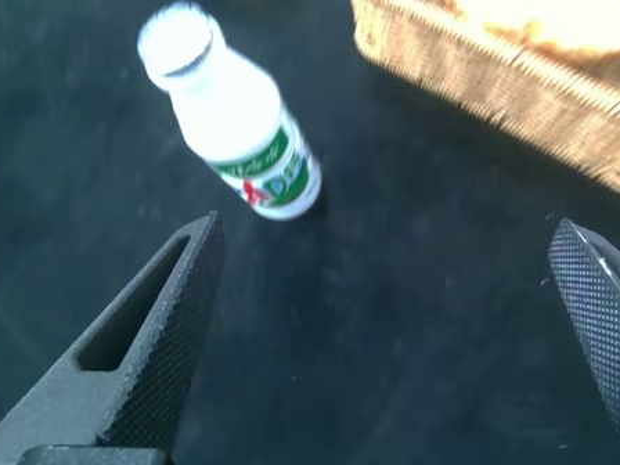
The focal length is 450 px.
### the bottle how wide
0.053 metres.

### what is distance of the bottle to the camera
0.208 metres.

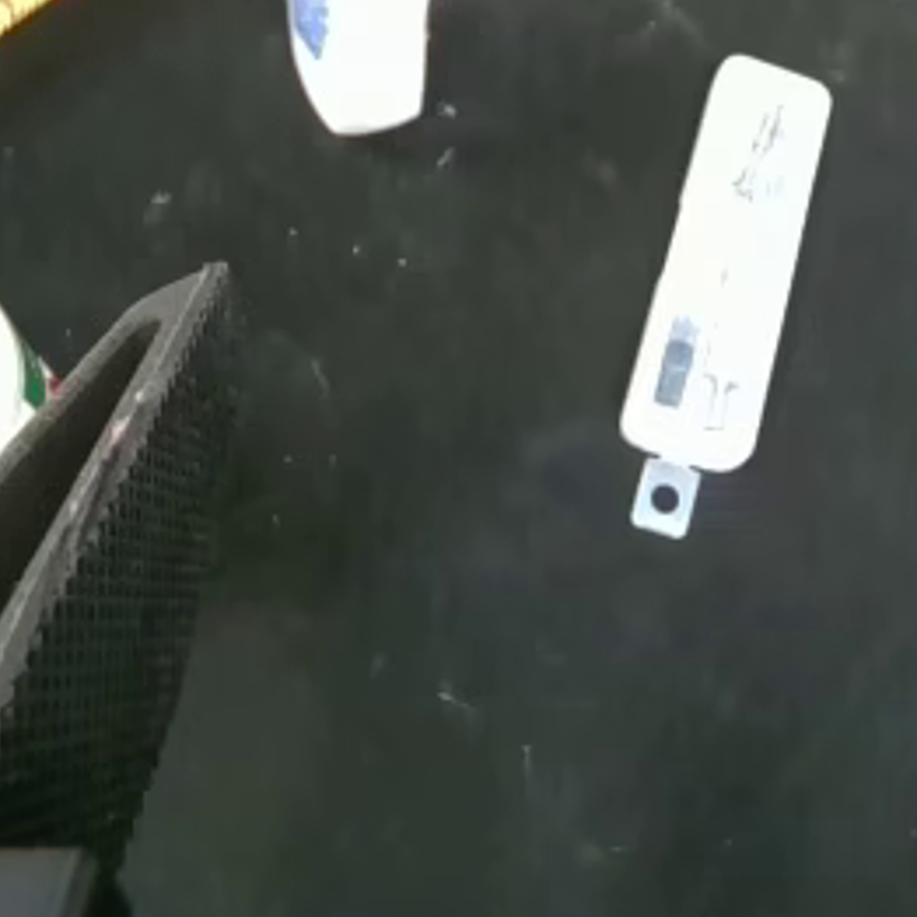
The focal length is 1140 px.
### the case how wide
0.038 metres.

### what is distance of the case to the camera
0.328 metres.

